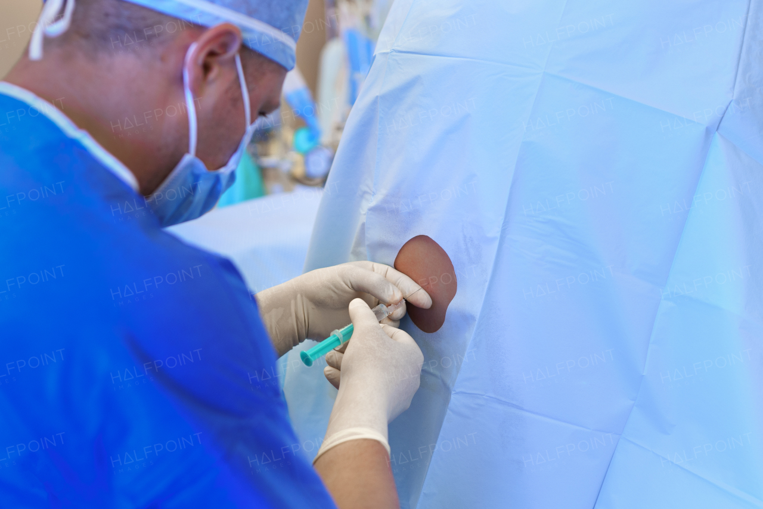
Input: When you look at this photo, can you tell me which of the two, the face mask @ 193,173 or the latex glove @ 331,300, is positioned farther away from the camera that took it?
Output: the latex glove
Input: Compared with the syringe, is the mask ear loop @ 191,102 closer to the camera?
Output: yes
Input: Please report the distance between the lens and the glove cuff @ 351,437. Roughly is fine.
Output: approximately 591 millimeters
Input: At what distance from the camera does the spot at pixel 762,80 appear? Roughly is fine.
Output: approximately 595 millimeters
Input: What depth does the camera see the spot at pixel 661,366 at? Roughly is fine.
Output: approximately 620 millimeters
